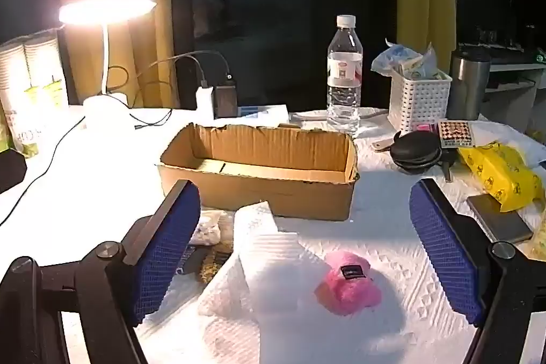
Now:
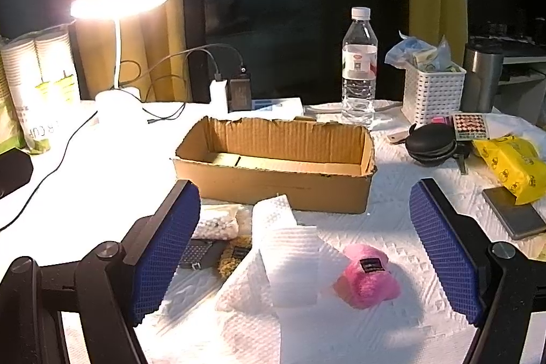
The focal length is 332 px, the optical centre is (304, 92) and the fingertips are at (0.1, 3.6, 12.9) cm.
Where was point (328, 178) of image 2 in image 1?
[310, 185]
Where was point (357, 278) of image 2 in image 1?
[338, 285]
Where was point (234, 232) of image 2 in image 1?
[217, 237]
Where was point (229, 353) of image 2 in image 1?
[210, 357]
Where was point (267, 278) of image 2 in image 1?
[247, 284]
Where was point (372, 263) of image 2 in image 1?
[353, 270]
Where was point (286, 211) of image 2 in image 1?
[267, 217]
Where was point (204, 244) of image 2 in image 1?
[187, 249]
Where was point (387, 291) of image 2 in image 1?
[369, 298]
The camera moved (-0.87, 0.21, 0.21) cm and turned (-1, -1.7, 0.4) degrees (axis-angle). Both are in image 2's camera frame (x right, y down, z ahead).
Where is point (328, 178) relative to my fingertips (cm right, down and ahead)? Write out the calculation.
Match in image 1: (310, 185)
Lens distortion: small
With the camera's turn undone = (310, 185) rotated by (1, 1.7, -0.4) degrees = (320, 179)
Disparity in x = 320 - 328 = -8 px, too small to triangulate
Depth by eye ~ 37.6 cm
Right of the camera ~ 2.8 cm
Down from the camera ~ 10.0 cm
From the fingertips = (right, down, depth) - fingertips = (2.8, 10.0, 37.6) - (0.1, 3.6, 12.9) = (2.7, 6.4, 24.7) cm
If I closed now, would that point be between the fingertips? no
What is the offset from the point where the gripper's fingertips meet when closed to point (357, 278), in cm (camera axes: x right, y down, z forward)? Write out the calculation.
Match in image 1: (338, 285)
Lens distortion: too large to triangulate
Depth by eye ~ 27.7 cm
Right of the camera ~ 5.1 cm
Down from the camera ~ 17.7 cm
From the fingertips = (right, down, depth) - fingertips = (5.1, 17.7, 27.7) - (0.1, 3.6, 12.9) = (5.0, 14.1, 14.8) cm
If I closed now, would that point be between the fingertips? no
